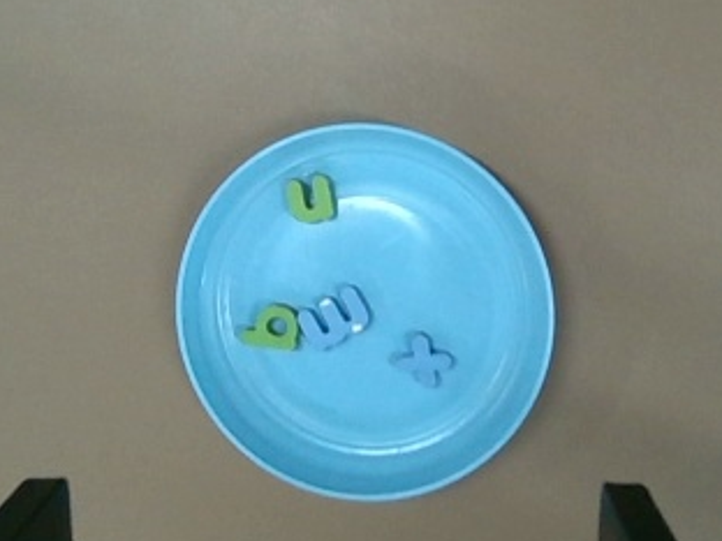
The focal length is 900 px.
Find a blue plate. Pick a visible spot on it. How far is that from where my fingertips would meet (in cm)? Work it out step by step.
Where the fingertips would meet: at (335, 533), depth ~ 16.4 cm
Blue plate: at (380, 405), depth ~ 49.3 cm
Ahead = object depth - fingertip depth = 49.3 - 16.4 = 32.9 cm
Right of the fingertips ~ 0.4 cm
Down from the fingertips ~ 5.4 cm
Straight-line distance = sqrt(ahead**2 + right**2 + down**2) = sqrt(32.9**2 + 0.4**2 + 5.4**2) = 33.3 cm
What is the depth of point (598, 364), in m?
0.48
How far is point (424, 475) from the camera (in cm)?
47.9
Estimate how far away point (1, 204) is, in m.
0.52
